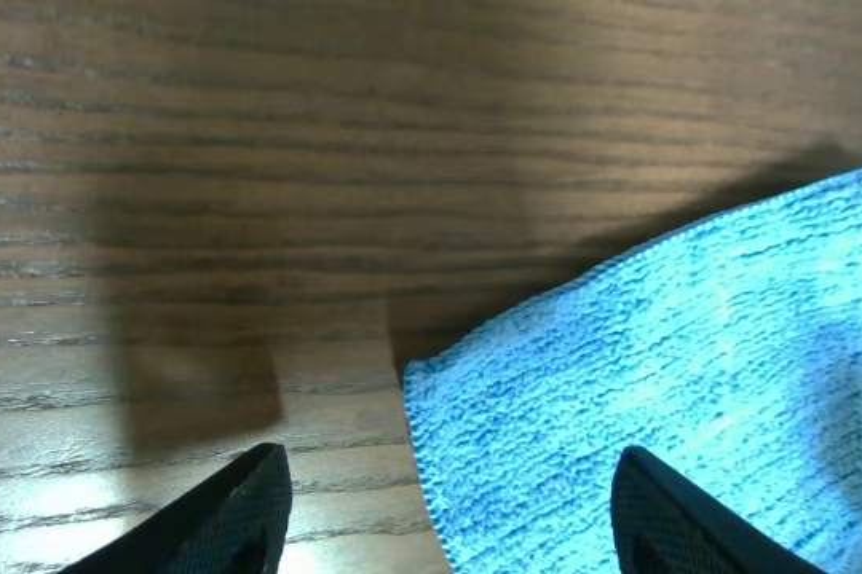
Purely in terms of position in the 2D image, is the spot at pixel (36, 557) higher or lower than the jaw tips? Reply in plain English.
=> In the 2D image, the spot at pixel (36, 557) appears lower than the jaw tips.
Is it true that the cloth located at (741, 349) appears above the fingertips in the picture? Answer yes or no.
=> Yes.
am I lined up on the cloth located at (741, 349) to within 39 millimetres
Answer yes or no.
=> no
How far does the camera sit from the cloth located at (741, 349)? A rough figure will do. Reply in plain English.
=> Its depth is about 149 millimetres.
